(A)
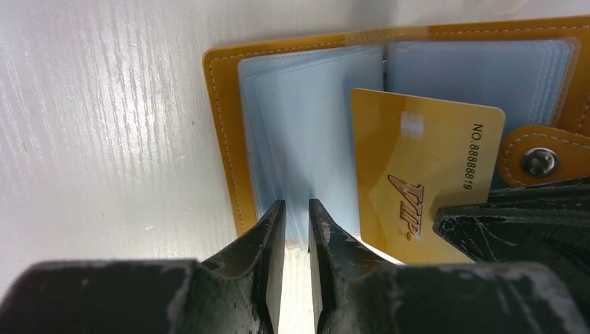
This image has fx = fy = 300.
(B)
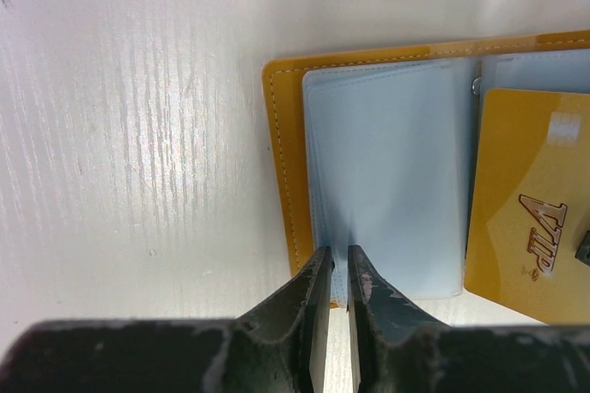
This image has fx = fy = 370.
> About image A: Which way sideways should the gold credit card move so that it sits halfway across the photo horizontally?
Left.
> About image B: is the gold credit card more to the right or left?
Right.
